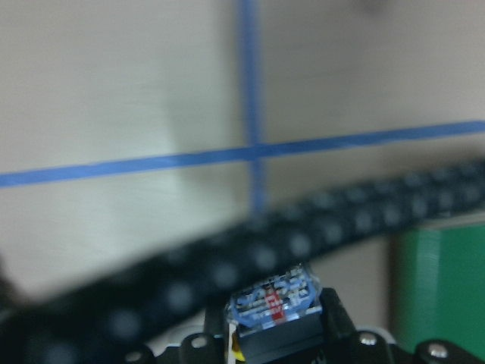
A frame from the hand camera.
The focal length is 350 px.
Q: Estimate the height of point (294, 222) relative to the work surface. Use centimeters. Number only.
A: 8.0
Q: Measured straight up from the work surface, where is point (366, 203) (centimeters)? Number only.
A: 6.4
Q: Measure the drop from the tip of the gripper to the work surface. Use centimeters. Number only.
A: 10.0
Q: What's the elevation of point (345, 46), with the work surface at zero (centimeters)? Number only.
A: 0.0
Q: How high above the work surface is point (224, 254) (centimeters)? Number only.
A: 10.3
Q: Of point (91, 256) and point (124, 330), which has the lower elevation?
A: point (91, 256)
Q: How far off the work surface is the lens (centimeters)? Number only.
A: 24.4
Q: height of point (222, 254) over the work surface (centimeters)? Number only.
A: 10.3
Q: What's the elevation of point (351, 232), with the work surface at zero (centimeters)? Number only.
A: 6.6
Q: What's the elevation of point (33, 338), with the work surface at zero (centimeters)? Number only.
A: 12.7
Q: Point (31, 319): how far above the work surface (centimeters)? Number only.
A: 11.7
